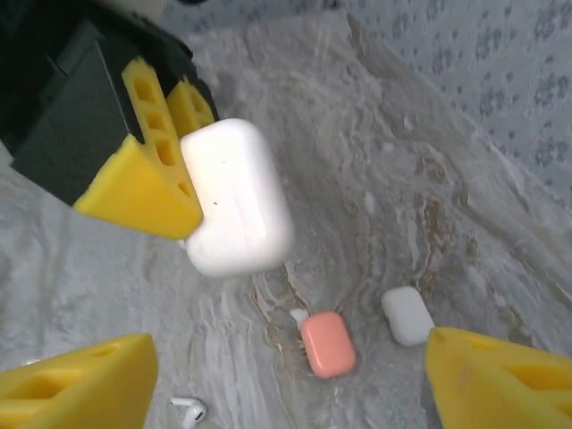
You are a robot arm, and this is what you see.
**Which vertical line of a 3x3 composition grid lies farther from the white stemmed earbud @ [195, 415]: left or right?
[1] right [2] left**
[1] right

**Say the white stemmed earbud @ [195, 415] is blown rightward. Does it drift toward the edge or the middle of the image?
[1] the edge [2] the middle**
[2] the middle

